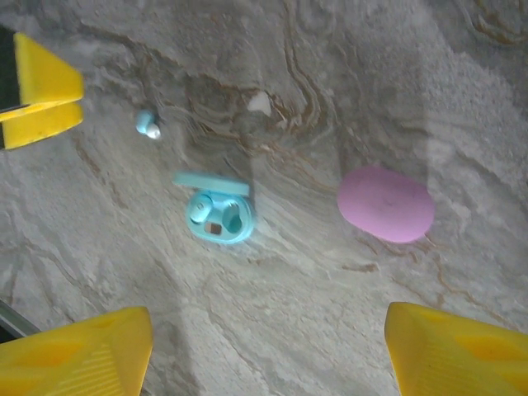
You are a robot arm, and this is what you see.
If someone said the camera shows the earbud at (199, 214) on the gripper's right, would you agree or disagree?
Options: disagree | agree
disagree

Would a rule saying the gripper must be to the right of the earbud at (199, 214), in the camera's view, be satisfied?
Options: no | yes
yes

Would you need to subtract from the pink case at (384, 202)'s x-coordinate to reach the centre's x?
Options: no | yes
yes

